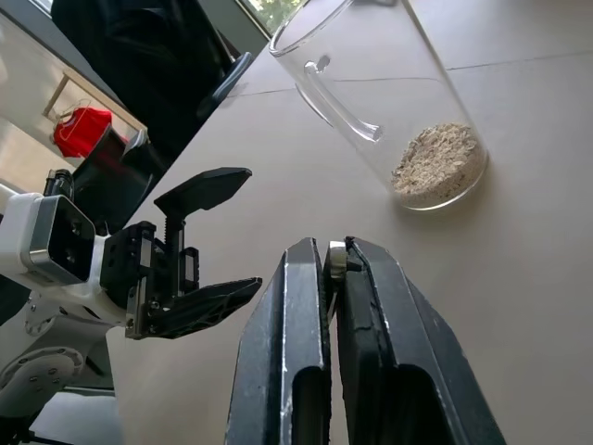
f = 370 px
Operator: What depth would a depth sensor at the camera report for the spot at 291,323?
(A) 38mm
(B) 64mm
(C) 23mm
(D) 106mm
Robot: (B)
Operator: What depth would a depth sensor at the camera report for the spot at 127,317?
(A) 99mm
(B) 216mm
(C) 46mm
Robot: (B)
Operator: What depth would a depth sensor at the camera report for the spot at 143,52?
(A) 822mm
(B) 1721mm
Robot: (A)
Operator: What depth would a depth sensor at the camera report for the spot at 496,241?
(A) 307mm
(B) 65mm
(C) 183mm
(D) 109mm
Robot: (C)
Operator: What depth would a depth sensor at the camera report for the spot at 139,306?
(A) 457mm
(B) 101mm
(C) 215mm
(D) 973mm
Robot: (C)
Operator: What depth would a depth sensor at the camera report for the spot at 95,65?
(A) 292mm
(B) 500mm
(C) 856mm
(D) 170mm
Robot: (C)
Operator: how about the spot at 524,241, is it farther than 330mm from the camera
(A) No
(B) Yes
Robot: (A)
